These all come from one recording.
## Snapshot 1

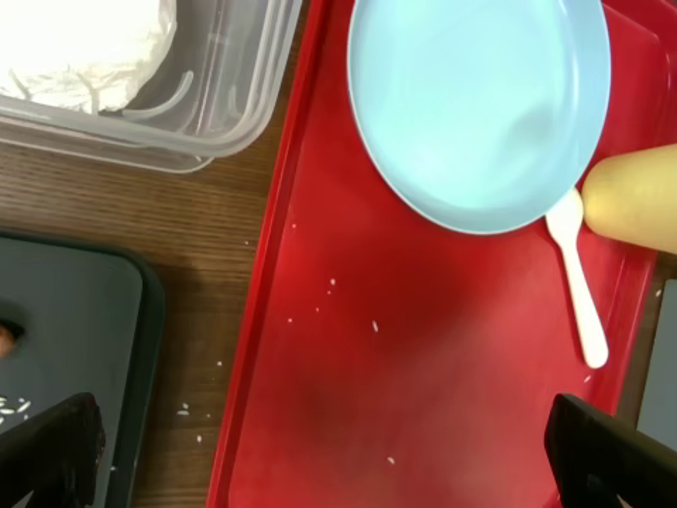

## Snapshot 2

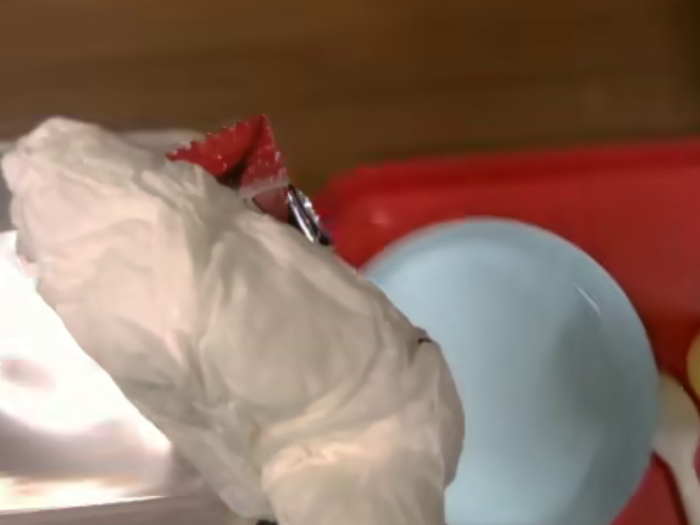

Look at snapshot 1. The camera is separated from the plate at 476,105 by 284 mm.
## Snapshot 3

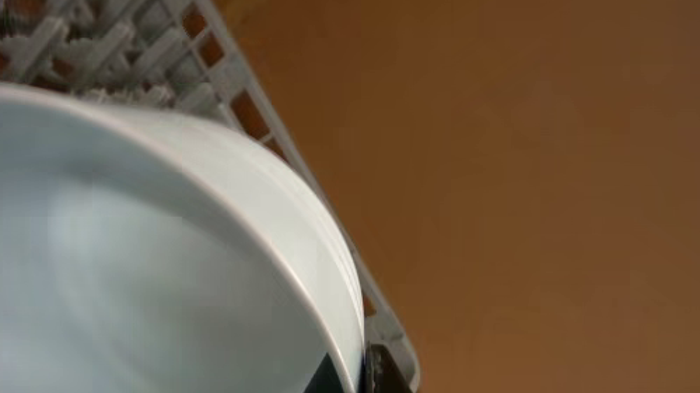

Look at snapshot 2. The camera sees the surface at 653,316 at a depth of 312 mm.
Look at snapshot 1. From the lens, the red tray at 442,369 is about 302 mm away.
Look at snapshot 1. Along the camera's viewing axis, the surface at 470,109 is 283 mm out.
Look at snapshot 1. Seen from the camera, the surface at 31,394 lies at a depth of 213 mm.
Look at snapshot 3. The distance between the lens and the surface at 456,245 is 511 mm.
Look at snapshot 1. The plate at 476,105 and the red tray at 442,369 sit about 169 mm from each other.
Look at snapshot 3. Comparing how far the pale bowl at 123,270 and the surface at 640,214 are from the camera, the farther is the surface at 640,214.
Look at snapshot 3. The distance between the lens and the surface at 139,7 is 384 mm.
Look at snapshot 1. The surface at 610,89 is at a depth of 325 mm.
